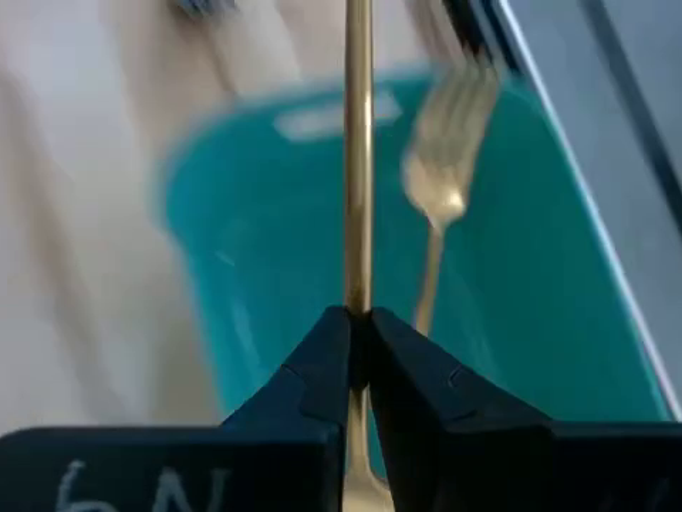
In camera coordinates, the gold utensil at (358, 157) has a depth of 4.2 inches.
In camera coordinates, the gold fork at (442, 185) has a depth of 7.4 inches.
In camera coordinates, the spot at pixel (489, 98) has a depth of 7.0 inches.
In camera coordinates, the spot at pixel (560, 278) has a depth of 7.5 inches.
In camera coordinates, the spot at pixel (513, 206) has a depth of 7.8 inches.
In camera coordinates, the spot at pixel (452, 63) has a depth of 10.5 inches.
